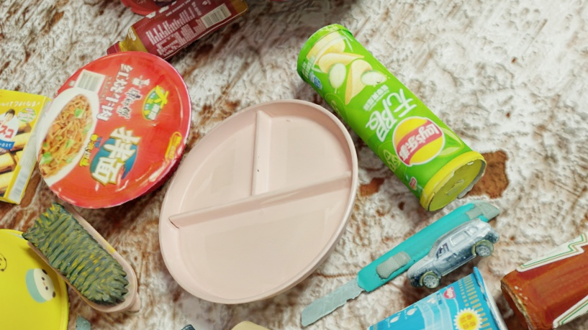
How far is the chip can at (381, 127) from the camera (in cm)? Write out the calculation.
Edge pixels: (309, 37), (465, 193)
Actual size parallel to the image plane: about 22.2 cm
Size in pixels = sqrt((465 - 309)^2 + (193 - 37)^2) = 221 px
Focal length: about 660 px
Distance from the camera = focal length * actual size / size in pixels = 660 * 22.2 / 221 = 66.3 cm
